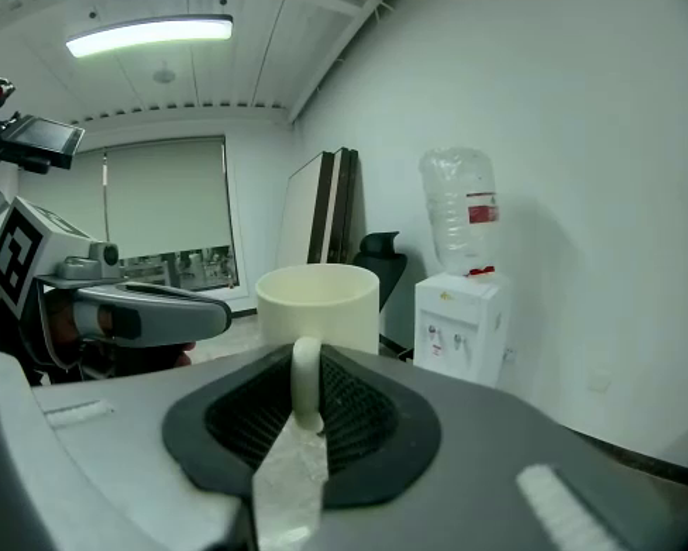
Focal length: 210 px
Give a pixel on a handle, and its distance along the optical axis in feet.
305,379, 0.3 feet

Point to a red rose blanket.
Not found.

